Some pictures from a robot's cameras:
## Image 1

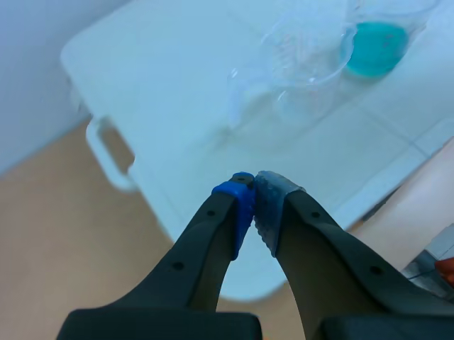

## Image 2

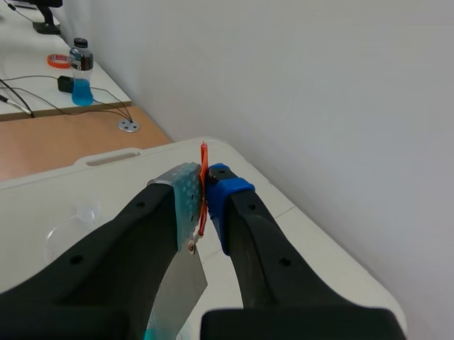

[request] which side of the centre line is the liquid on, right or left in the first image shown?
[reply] Right.
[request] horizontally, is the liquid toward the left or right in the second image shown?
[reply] Left.
